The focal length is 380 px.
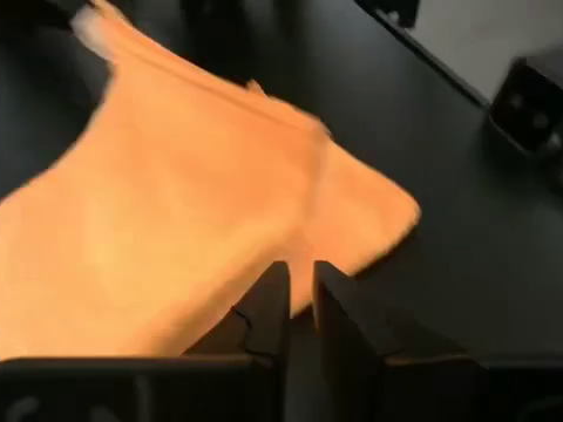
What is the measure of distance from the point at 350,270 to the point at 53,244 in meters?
0.16

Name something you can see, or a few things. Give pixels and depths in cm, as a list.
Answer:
- orange towel (183, 223): 19.5 cm

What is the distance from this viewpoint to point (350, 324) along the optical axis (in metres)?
0.07

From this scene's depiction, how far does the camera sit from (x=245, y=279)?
0.572 feet

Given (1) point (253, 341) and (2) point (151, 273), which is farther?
(2) point (151, 273)

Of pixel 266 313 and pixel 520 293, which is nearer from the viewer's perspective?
pixel 266 313

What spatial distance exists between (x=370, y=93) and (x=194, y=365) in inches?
10.42

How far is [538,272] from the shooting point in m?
0.18

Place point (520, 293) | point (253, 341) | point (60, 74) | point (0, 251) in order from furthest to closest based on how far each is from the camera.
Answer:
point (60, 74), point (0, 251), point (520, 293), point (253, 341)

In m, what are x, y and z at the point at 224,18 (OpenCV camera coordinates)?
(-0.054, -0.182, 0.357)

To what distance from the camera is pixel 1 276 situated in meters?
0.20

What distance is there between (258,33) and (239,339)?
0.33 metres

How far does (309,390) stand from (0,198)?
9.42 inches

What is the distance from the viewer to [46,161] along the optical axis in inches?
10.58

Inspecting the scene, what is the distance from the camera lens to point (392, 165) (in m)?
0.23

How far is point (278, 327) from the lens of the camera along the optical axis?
0.07 m

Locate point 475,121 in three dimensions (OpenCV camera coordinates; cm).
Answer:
(12.2, -5.6, 24.3)

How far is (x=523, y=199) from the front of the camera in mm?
204
